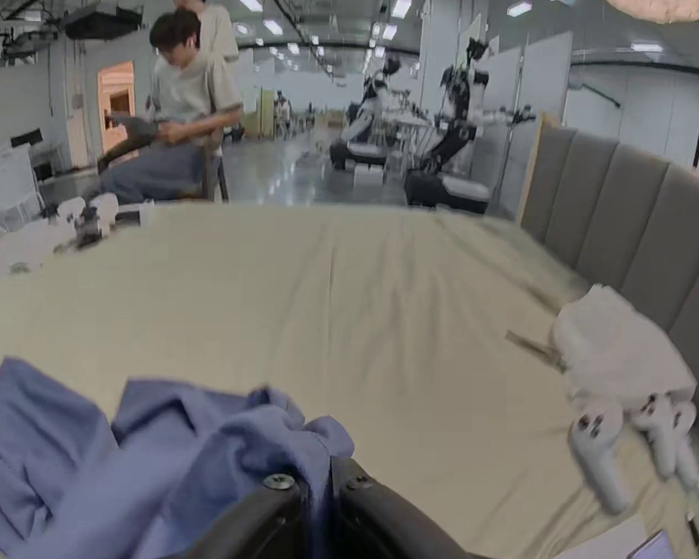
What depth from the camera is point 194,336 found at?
38.8 centimetres

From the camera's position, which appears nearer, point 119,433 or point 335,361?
point 119,433

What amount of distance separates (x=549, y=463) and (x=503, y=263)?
48.9 cm

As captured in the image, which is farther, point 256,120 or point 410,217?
point 256,120

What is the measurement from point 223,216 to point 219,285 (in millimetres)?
380

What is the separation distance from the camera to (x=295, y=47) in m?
5.668

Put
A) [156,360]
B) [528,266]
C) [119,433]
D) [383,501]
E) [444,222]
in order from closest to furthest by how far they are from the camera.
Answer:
[383,501] < [119,433] < [156,360] < [528,266] < [444,222]

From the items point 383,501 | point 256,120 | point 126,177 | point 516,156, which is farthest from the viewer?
point 256,120

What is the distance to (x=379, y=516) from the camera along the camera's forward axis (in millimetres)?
60

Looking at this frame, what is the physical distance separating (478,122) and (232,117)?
1.758 m

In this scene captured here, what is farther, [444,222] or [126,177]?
[126,177]

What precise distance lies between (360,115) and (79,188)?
432.0 cm

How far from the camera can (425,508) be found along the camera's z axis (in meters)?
0.223

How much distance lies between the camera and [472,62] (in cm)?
205.8

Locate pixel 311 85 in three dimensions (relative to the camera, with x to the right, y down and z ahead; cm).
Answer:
(-73.9, -418.3, 603.3)

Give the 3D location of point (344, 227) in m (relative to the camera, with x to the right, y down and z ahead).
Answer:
(-0.012, -0.128, 0.772)

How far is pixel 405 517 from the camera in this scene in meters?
0.059

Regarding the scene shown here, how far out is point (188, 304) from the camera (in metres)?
0.449

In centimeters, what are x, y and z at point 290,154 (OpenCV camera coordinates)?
(-92.9, -207.4, 493.2)

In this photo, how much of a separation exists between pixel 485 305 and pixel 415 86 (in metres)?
5.763

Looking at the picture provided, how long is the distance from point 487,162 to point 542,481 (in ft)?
12.685

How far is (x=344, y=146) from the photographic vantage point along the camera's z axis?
3755mm

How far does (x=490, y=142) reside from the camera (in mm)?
3374
